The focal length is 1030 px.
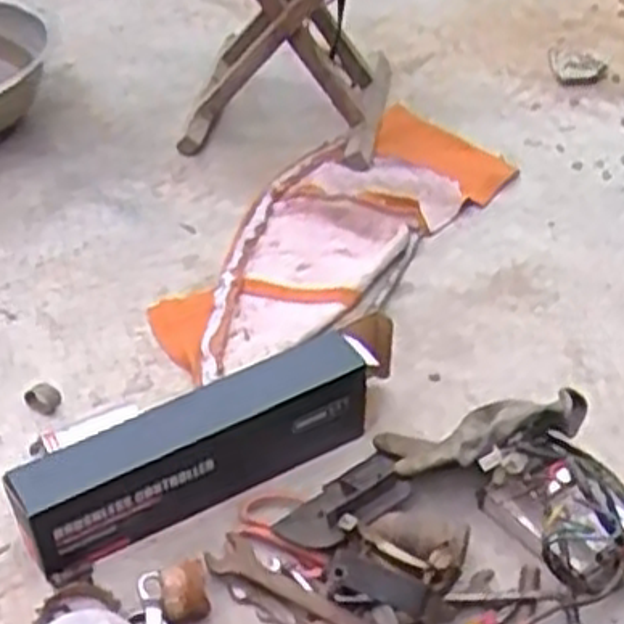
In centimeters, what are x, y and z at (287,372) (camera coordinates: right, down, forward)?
(-2.3, 5.6, 94.4)

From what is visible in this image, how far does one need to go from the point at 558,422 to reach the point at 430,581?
191mm

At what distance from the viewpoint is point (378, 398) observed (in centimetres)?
104.7

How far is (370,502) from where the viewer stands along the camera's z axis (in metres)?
0.907

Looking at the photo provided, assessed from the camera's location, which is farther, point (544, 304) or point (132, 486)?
point (544, 304)

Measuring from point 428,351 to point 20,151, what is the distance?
1.821ft

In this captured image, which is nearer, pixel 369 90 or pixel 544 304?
pixel 544 304

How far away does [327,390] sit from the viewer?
945mm

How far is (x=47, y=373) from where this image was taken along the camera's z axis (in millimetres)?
1056

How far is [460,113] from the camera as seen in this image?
4.722 feet

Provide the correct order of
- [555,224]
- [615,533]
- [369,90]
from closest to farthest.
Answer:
1. [615,533]
2. [555,224]
3. [369,90]

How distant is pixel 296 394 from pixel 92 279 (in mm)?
341

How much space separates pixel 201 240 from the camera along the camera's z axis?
122.1 cm

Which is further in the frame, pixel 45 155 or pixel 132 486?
pixel 45 155

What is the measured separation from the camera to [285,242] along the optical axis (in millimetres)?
1200

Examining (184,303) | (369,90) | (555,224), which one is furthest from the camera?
(369,90)

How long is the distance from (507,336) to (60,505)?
0.526 meters

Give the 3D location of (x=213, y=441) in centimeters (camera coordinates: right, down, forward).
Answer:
(-8.7, 11.4, 90.3)

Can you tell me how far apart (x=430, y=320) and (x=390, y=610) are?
1.260ft

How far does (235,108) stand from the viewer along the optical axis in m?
1.325

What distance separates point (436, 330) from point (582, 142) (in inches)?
16.23

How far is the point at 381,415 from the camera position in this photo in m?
1.038

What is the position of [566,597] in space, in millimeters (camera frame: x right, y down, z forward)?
(216, 241, 854)
